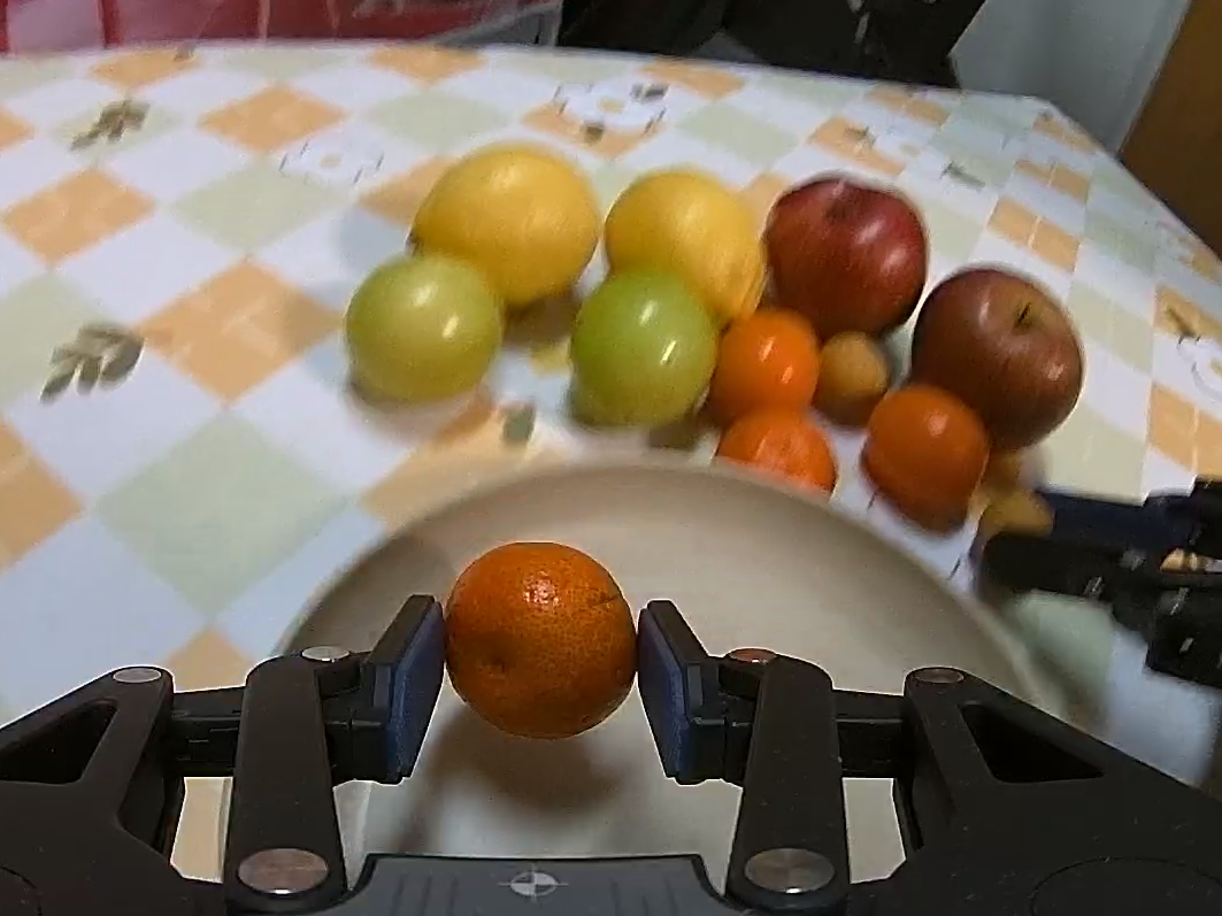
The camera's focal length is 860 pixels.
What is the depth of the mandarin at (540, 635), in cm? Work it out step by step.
Physical span ≈ 3.7 cm
Edges: (540, 541), (540, 739)
Span in pixels = 739 - 541 = 198 px
Distance = focal length × physical span / span in pixels = 860 × 3.7 / 198 = 16.1 cm
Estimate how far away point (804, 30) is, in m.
1.188
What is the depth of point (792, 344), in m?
0.266
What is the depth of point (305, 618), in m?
0.180
